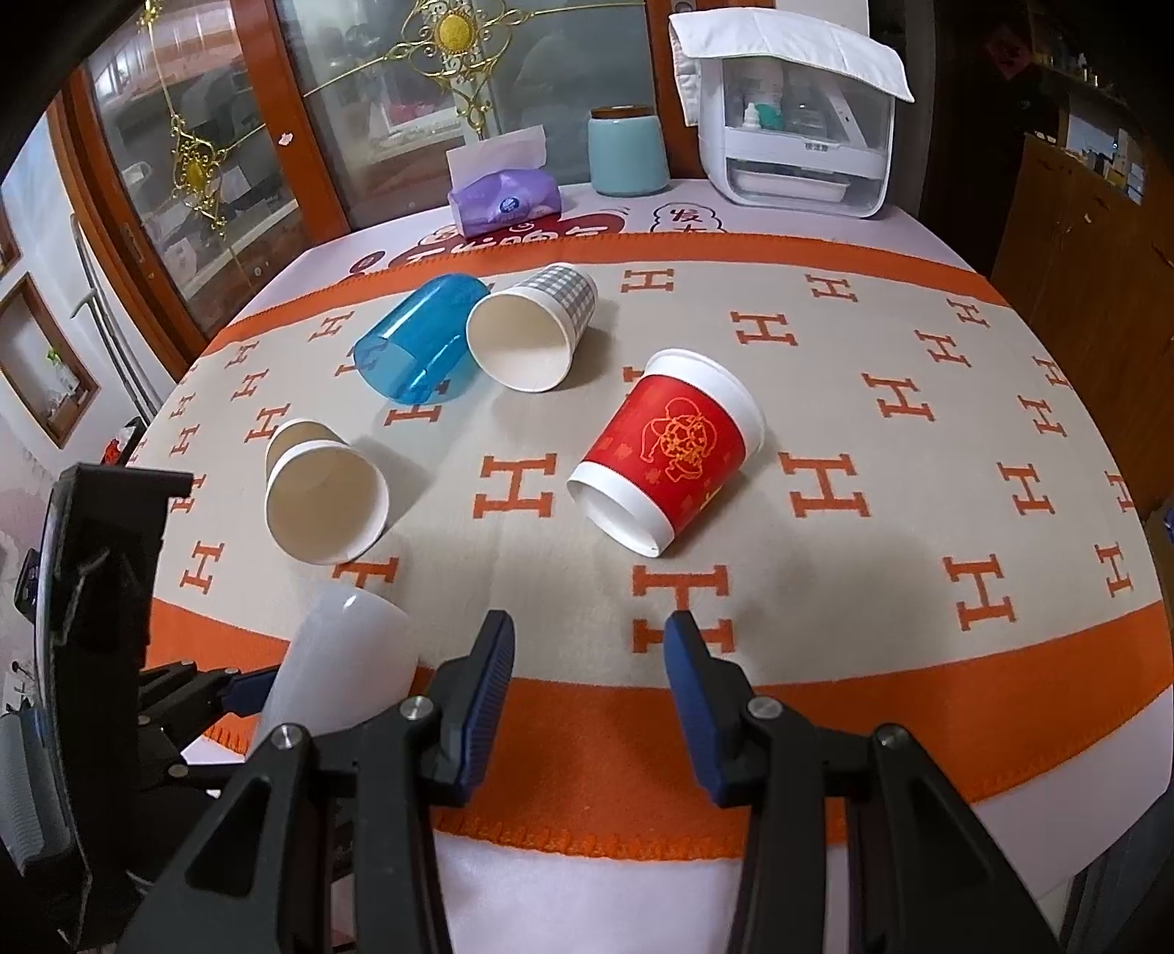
| more distant: the red paper cup at pixel (672, 459) or the teal jar | The teal jar |
| viewer distance to the checked paper cup at pixel (533, 335) | 10 inches |
| sensor-to-purple tissue pack distance | 18 inches |
| the red paper cup at pixel (672, 459) len | 4 inches |
| width of the red paper cup at pixel (672, 459) in scene | 2 inches |
